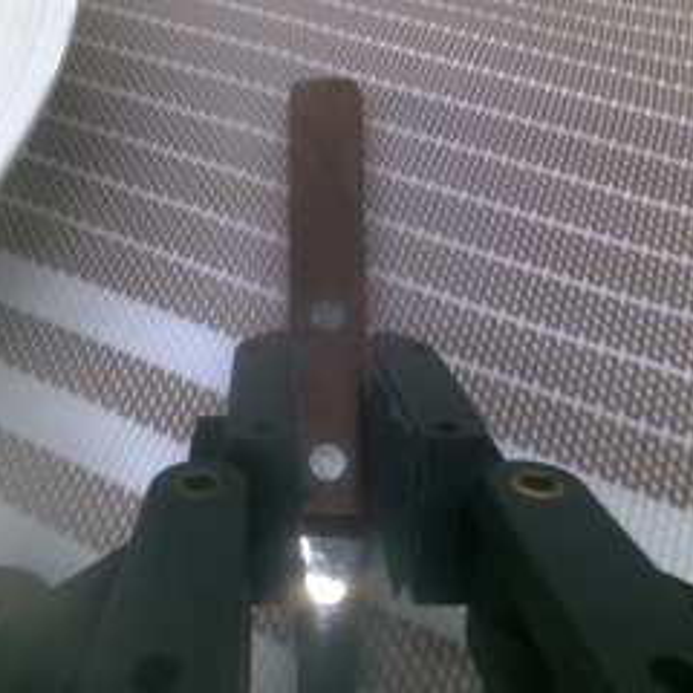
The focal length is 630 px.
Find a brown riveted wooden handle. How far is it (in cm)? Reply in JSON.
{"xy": [327, 105], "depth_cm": 10.0}
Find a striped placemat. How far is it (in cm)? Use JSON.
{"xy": [570, 114], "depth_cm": 14.0}
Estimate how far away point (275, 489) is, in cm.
6.8
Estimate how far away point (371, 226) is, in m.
0.129
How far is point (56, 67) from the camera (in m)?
0.105
